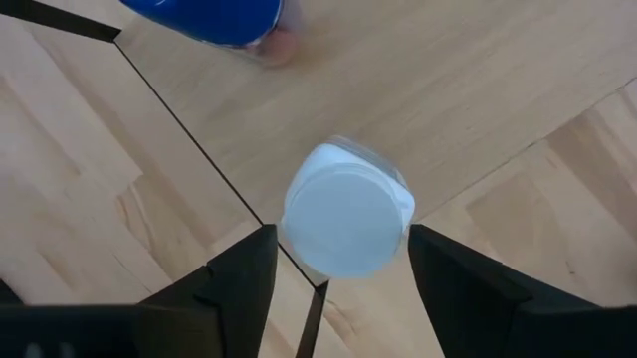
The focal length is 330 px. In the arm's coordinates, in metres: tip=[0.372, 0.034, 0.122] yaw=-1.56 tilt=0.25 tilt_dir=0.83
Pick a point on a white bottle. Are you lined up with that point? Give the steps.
White bottle: at (350, 205)
Spot straight below the gripper: (347, 236)
Error right in the picture ≈ 0.000 m
Error up in the picture ≈ 0.011 m
Picture right, in the arm's axes = (cos(yaw), sin(yaw)) = (cos(-1.56), sin(-1.56)) = (0.011, -1.000)
Picture up, in the arm's axes = (-sin(yaw), cos(yaw)) = (1.000, 0.011)
Move = error right × picture right + error up × picture up = 0.000 × (0.011, -1.000) + 0.011 × (1.000, 0.011) = (0.011, 0.000) m
New position = tip + move = (0.372, 0.034) + (0.011, 0.000) = (0.383, 0.034) m
Distance to move = √(0.011² + 0.000²) = 0.011 m
Lined up (within 0.02 m)? 0.011 < 0.02, so yes
